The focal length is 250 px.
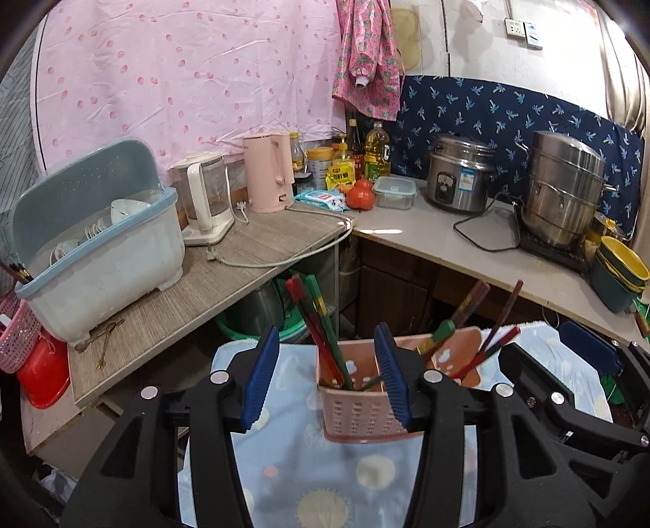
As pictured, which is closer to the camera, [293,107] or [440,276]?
[440,276]

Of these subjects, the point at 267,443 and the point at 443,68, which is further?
the point at 443,68

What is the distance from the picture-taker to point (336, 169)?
86.1cm

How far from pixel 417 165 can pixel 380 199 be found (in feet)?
1.55

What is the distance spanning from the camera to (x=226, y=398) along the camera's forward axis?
68mm

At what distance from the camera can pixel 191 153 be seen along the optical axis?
1.973 feet

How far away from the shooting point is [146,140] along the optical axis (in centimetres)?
45.6

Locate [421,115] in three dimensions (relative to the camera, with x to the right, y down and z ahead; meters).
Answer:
(0.430, -0.662, 0.918)

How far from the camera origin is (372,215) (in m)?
0.78

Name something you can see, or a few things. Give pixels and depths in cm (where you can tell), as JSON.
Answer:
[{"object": "rice cooker", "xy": [458, 175], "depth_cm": 69.6}, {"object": "table", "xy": [377, 232], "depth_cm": 68.4}, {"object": "pot", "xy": [562, 191]}]

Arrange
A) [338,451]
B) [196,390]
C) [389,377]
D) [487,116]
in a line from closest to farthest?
[196,390] < [389,377] < [338,451] < [487,116]

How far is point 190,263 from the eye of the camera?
0.53m

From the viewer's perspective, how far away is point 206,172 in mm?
552

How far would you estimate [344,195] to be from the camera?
0.83m

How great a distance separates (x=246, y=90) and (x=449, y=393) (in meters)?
0.90

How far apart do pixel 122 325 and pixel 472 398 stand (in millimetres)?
539

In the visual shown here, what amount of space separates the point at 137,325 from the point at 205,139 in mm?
559

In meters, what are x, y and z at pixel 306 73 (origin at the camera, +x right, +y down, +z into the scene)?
(-0.078, -0.794, 0.821)
